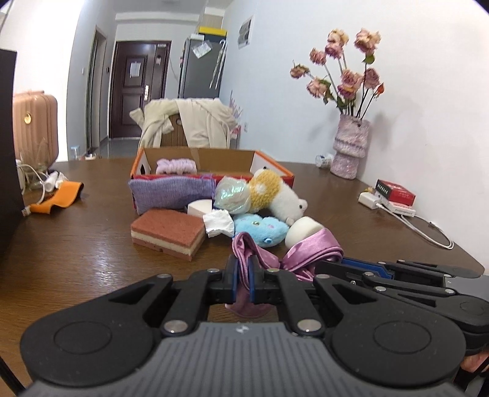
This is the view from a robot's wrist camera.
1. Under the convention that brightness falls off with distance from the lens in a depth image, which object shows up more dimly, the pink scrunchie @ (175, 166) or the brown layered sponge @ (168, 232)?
The pink scrunchie.
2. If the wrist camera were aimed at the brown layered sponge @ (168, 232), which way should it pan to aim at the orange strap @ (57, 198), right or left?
Left.
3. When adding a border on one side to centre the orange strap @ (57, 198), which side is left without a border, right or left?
Right.
